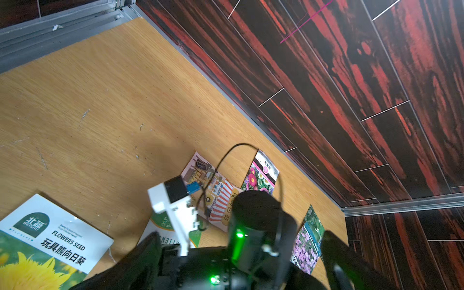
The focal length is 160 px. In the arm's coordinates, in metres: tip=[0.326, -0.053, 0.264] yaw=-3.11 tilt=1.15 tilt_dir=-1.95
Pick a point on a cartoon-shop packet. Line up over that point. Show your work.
Cartoon-shop packet: at (215, 191)
Going straight down, the gripper lands at: (132, 244)
Gap right in the image: about 0.147 m
Gap up in the image: about 0.105 m
Image right, in the arm's axes = (cos(yaw), sin(yaw)) = (cos(-3.11), sin(-3.11)) = (-1.000, -0.032)
Image up, in the arm's axes = (-sin(yaw), cos(yaw)) = (0.032, -1.000)
Move = gap right * image right + gap up * image up = 0.147 * (-1.000, -0.032) + 0.105 * (0.032, -1.000) = (-0.144, -0.110) m
Target = tip + move = (0.326, -0.053) + (-0.144, -0.110) = (0.182, -0.163) m
Distance to move = sqrt((-0.144)^2 + (-0.110)^2) = 0.181 m
Lined up to begin with (within 0.02 m)? 0.181 >= 0.02, so no
